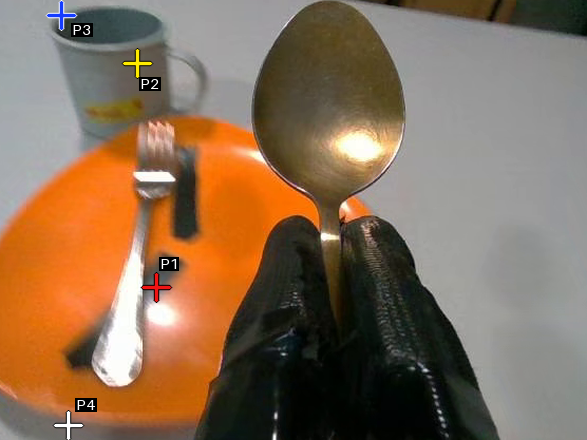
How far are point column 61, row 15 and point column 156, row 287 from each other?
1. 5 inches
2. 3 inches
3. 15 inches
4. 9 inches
4
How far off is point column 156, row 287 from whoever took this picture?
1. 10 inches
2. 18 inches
1
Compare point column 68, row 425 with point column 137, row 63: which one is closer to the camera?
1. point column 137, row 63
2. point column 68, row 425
2
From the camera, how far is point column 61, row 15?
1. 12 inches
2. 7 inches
1
